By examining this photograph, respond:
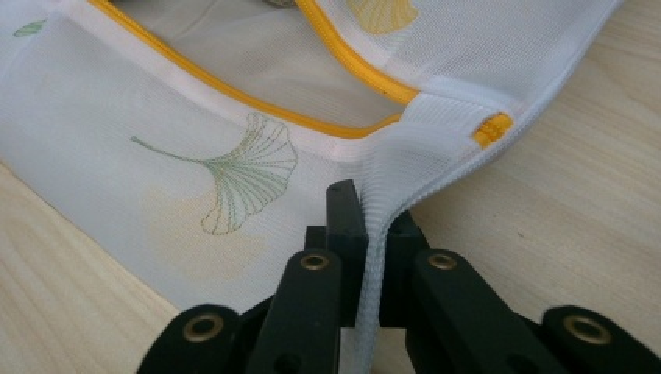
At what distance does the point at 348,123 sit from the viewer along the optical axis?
0.128 meters

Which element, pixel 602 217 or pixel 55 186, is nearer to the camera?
pixel 602 217

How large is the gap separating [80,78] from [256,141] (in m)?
0.103

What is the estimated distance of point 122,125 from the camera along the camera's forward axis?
0.149 meters

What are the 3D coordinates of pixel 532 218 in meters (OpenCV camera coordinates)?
(0.070, 0.011, 0.116)

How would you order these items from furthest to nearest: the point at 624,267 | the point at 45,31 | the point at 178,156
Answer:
the point at 45,31 → the point at 178,156 → the point at 624,267

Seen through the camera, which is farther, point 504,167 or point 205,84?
point 205,84

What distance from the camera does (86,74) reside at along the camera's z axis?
0.537ft

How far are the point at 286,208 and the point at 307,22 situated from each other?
9.0 cm

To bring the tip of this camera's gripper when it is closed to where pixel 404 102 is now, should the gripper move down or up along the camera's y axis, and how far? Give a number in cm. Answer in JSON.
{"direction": "up", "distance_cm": 4.1}

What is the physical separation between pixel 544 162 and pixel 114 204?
0.543 feet

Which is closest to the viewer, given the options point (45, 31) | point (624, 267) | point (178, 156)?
point (624, 267)

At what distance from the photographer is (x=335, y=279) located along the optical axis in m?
0.067

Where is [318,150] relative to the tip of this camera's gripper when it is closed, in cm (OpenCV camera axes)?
(-1.3, -2.2, 1.1)

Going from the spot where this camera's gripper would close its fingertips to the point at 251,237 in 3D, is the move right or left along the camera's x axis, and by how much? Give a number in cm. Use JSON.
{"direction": "left", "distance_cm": 3.7}

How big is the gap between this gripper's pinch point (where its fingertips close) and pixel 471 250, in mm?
41

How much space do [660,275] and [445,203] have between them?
0.068m

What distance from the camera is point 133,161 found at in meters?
0.141

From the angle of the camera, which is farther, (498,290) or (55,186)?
(55,186)

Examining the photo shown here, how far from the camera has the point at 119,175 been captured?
13.9 centimetres

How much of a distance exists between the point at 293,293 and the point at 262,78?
0.115m

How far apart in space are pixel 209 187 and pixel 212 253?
26 mm

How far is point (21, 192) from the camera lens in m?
0.144

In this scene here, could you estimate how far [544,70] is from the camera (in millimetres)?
122

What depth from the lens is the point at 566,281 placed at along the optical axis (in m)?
0.107

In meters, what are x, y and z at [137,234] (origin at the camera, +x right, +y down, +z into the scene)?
(-0.073, 0.018, 0.129)

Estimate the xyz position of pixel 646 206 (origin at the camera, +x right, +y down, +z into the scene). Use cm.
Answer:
(10.7, 0.6, 11.4)
